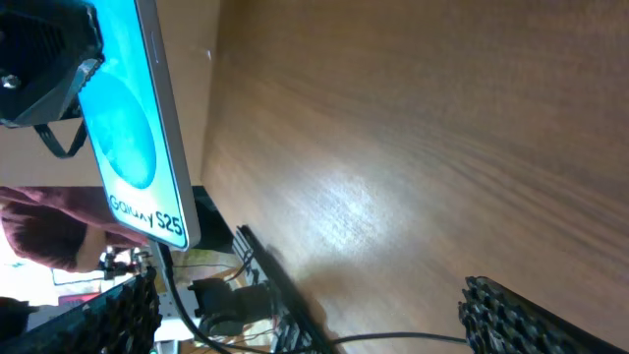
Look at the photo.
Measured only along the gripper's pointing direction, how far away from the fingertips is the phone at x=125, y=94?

56 millimetres

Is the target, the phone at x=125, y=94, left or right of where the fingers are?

left

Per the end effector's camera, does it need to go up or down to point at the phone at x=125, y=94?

up

